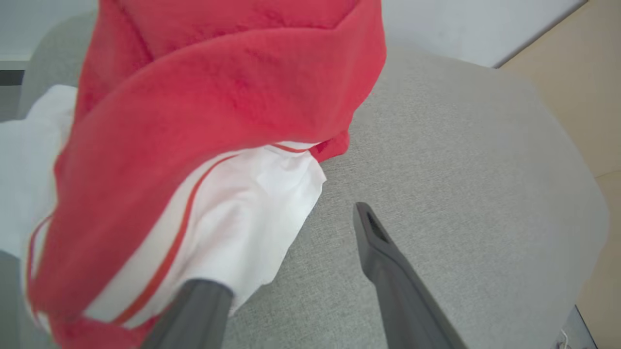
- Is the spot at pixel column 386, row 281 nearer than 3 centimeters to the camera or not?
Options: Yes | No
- No
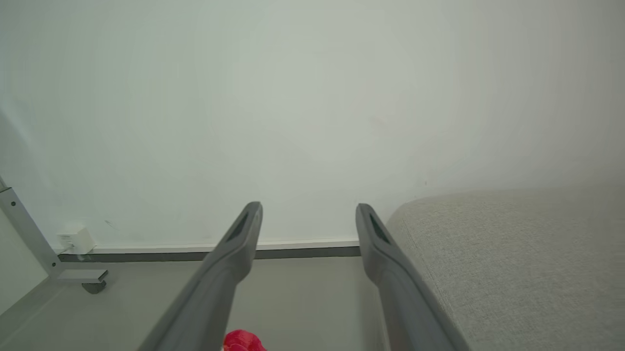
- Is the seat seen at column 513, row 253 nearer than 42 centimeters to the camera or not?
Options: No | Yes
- Yes
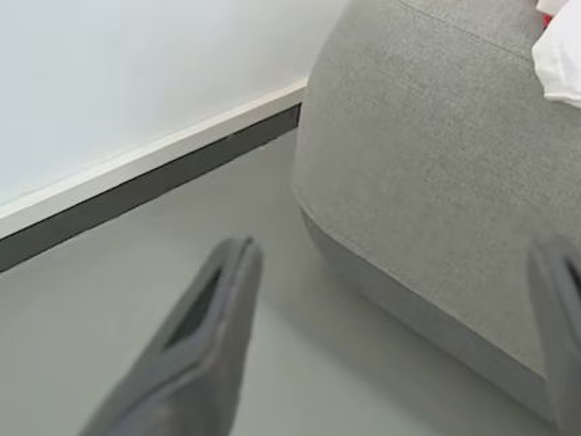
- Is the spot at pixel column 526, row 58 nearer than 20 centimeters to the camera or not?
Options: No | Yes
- No
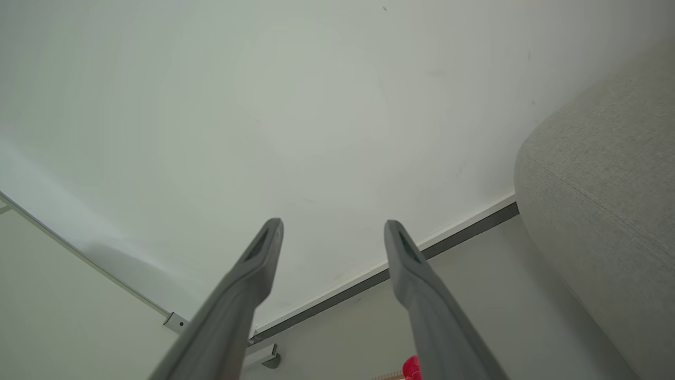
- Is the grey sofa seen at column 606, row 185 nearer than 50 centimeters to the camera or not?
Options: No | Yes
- Yes
